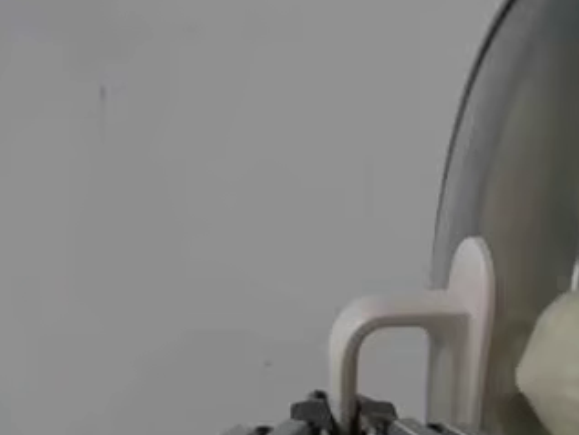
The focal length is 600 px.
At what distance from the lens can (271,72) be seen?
50.0cm

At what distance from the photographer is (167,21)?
0.499 metres

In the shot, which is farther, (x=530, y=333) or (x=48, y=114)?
(x=48, y=114)

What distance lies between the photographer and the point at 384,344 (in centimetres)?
51.8

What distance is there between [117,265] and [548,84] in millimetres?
377

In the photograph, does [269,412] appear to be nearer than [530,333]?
No

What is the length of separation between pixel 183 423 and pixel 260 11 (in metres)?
0.354

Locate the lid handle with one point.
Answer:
(472, 313)

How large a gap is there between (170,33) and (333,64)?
134 millimetres

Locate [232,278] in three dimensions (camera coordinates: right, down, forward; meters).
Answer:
(-0.048, 0.053, 0.513)

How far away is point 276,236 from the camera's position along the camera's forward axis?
51.0 cm

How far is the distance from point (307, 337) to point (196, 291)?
0.104 meters

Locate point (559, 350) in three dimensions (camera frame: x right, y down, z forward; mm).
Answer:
(116, 57, 250)

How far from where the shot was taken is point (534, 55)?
0.249 meters

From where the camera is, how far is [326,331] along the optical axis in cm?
51.6

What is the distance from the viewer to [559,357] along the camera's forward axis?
24.8cm

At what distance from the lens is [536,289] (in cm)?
29.4

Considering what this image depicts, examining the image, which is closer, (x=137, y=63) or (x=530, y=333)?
(x=530, y=333)
